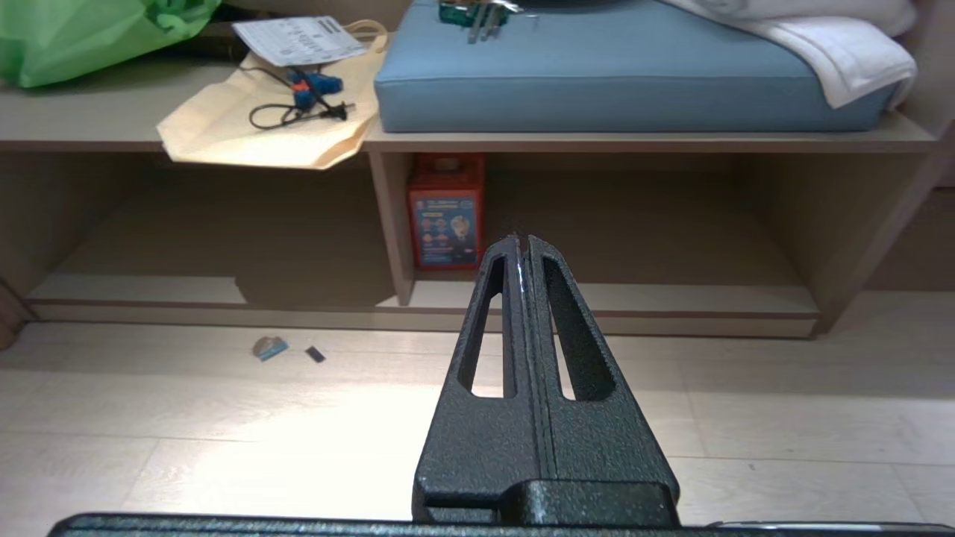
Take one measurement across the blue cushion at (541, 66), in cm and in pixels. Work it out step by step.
Real size ≈ 57.5 cm
Edge pixels: (383, 66), (807, 66)
Size in the image = 807 - 383 = 424 px
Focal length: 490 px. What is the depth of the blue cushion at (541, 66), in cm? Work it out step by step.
Distance from the camera = focal length · real size / size in the image = 490 · 57.5 / 424 = 66.5 cm
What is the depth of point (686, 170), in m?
1.242
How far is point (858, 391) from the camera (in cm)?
86.2
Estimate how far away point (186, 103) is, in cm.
73.4
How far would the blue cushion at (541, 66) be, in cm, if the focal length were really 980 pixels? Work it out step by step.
Distance from the camera = focal length · real size / size in the image = 980 · 57.5 / 424 = 132.9 cm
